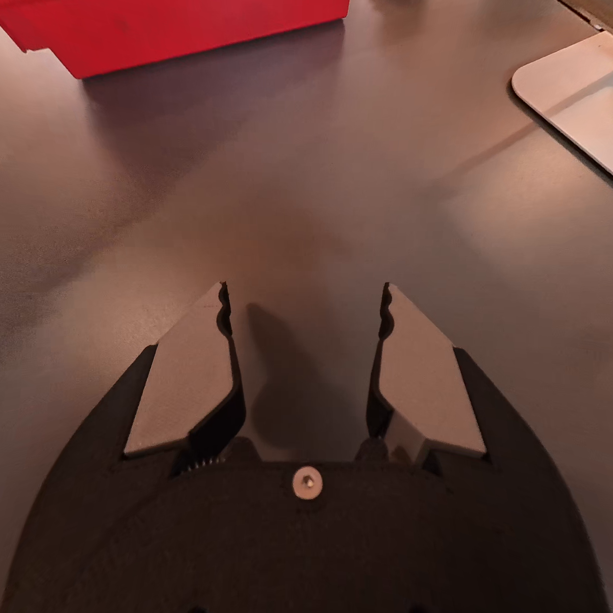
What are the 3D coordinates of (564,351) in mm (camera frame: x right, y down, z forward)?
(154, 27, 154)

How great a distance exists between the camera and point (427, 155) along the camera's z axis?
0.204 m

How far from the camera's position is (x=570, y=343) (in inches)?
6.11

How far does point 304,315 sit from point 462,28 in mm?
334

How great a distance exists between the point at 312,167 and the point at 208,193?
82 mm

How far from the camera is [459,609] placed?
0.037 meters

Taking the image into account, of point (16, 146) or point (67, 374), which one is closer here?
point (67, 374)

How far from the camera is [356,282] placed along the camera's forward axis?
170mm

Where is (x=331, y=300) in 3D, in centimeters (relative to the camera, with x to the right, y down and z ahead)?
(1.6, -0.4, 16.6)

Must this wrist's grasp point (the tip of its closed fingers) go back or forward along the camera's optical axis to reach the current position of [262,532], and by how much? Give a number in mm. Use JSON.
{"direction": "back", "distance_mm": 109}

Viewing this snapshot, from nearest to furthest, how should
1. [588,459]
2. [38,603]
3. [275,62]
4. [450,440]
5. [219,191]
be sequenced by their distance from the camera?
[38,603]
[450,440]
[588,459]
[219,191]
[275,62]

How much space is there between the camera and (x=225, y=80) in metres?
0.234

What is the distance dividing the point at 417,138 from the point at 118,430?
0.856ft

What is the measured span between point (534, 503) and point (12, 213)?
0.315 metres

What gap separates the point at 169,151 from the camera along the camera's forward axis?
208 millimetres

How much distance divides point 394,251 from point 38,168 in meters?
0.283

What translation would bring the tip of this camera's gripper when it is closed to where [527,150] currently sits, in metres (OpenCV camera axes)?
(0.176, -0.110, 0.051)

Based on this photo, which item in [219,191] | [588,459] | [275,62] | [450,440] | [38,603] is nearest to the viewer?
[38,603]

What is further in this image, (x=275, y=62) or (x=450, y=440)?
(x=275, y=62)

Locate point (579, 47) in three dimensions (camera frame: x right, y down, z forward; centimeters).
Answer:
(25.1, -23.9, 23.7)

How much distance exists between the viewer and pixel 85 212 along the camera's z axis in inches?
7.45

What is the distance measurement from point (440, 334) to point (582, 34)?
38.3 cm

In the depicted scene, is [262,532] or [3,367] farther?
[3,367]

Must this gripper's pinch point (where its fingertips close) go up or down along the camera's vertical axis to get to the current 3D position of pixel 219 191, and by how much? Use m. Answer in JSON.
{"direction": "up", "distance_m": 0.073}

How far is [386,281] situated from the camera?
17.0 centimetres

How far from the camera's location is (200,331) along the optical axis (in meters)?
0.095

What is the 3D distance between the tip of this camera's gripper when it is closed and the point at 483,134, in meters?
0.201
